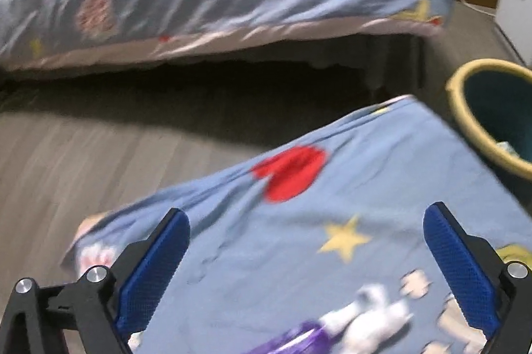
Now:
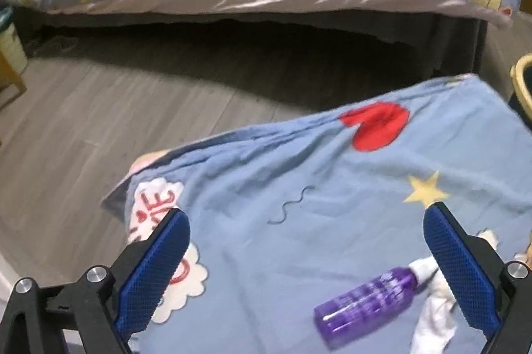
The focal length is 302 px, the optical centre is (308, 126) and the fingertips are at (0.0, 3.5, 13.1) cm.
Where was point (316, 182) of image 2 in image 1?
[231, 238]
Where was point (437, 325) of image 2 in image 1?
out of view
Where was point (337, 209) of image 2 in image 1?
[252, 263]
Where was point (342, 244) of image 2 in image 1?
[257, 298]
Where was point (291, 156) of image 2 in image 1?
[205, 216]
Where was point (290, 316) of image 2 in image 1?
out of view
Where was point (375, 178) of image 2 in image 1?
[289, 229]
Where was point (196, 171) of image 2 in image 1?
[123, 235]
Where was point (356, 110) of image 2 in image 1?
[269, 159]
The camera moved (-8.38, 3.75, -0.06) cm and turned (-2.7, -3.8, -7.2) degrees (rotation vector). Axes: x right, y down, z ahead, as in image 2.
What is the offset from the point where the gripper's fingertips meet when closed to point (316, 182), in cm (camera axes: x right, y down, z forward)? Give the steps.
Match in image 1: (231, 238)
Lens distortion: too large to triangulate
Estimated depth ≈ 30.8 cm
Right of the camera = (x - centre x) · depth / focal length = (316 - 308) · 30.8 / 302 = 0.8 cm
Down from the camera = (y - centre y) · depth / focal length = (182 - 126) · 30.8 / 302 = 5.7 cm
From the fingertips = (right, down, depth) - fingertips = (0.8, 5.7, 30.8) - (0.0, 3.5, 13.1) = (0.8, 2.2, 17.7) cm
Between the fingers? no
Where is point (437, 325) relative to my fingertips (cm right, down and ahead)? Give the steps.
Match in image 1: out of view, so can't triangulate
Estimated depth ≈ 19.4 cm
Right of the camera ≈ 10.8 cm
Down from the camera ≈ 16.6 cm
From the fingertips = (right, down, depth) - fingertips = (10.8, 16.6, 19.4) - (0.0, 3.5, 13.1) = (10.8, 13.1, 6.3) cm
Between the fingers? no
